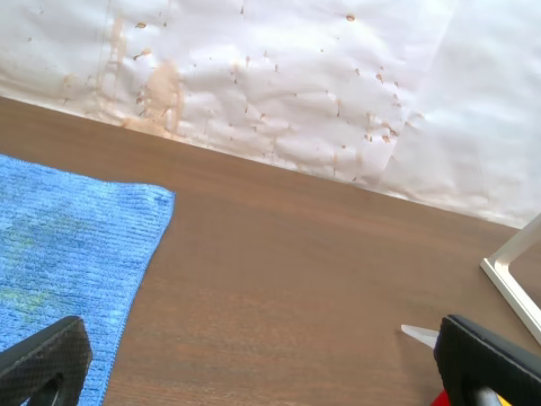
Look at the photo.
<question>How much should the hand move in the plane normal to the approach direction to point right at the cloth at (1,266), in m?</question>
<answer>The gripper should go 0.220 m left and 0.106 m down.</answer>
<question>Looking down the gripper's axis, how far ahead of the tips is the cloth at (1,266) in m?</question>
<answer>About 0.161 m along the axis.</answer>
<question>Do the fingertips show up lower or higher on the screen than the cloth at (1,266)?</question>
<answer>In the photo, the fingertips appear lower than the cloth at (1,266).</answer>
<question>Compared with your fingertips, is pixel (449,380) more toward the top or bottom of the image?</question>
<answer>Pixel (449,380) is nearer the bottom of the image than the fingertips.</answer>
